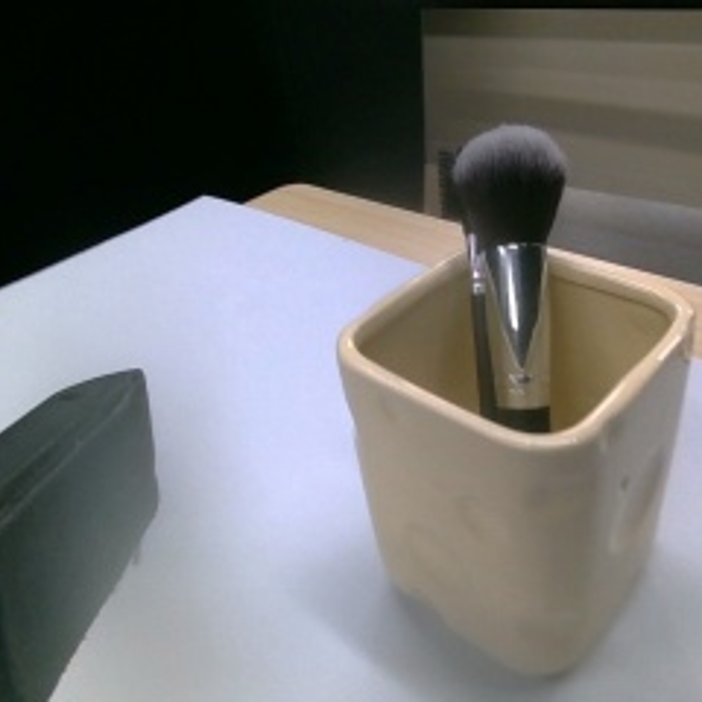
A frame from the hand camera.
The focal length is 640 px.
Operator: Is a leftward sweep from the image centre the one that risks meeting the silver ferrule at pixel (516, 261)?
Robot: No
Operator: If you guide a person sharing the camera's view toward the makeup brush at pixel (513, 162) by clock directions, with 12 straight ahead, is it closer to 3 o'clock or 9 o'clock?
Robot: 3 o'clock
